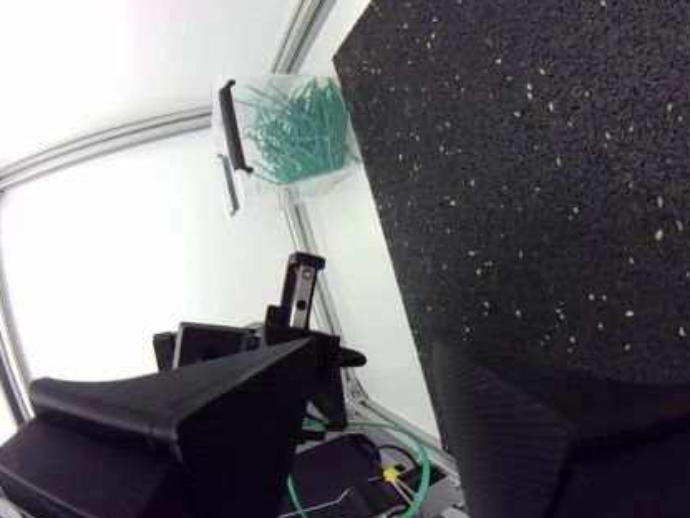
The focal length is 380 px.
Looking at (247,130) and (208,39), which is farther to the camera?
(208,39)

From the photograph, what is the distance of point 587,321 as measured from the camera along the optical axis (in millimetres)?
227

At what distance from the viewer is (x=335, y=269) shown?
746 mm

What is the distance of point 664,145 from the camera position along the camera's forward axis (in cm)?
14.4

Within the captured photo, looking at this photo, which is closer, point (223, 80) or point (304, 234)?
point (223, 80)

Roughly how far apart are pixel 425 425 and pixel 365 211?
13.94 inches

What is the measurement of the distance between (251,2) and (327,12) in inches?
4.65

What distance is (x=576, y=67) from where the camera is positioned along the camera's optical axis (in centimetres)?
17.9

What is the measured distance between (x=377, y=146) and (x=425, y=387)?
0.342 metres

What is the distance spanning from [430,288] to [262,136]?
29.3 centimetres

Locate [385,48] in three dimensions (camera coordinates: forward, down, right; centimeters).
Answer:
(35.9, -22.5, 4.0)

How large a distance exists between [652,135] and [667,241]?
62 millimetres

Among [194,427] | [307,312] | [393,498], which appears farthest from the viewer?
[393,498]

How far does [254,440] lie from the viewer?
77 mm

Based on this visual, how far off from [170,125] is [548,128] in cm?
75.4

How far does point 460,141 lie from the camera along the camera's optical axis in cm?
30.5

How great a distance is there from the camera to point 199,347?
23.1cm

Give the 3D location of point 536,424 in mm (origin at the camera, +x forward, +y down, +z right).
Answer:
(58, 31, 35)

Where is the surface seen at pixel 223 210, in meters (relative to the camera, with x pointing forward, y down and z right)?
(0.793, -0.105, -0.268)

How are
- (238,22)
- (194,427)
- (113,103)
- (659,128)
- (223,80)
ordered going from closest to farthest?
1. (194,427)
2. (659,128)
3. (223,80)
4. (238,22)
5. (113,103)

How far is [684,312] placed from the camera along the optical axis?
0.153m

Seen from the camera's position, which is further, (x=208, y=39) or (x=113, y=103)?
(x=113, y=103)

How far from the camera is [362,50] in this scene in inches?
15.77
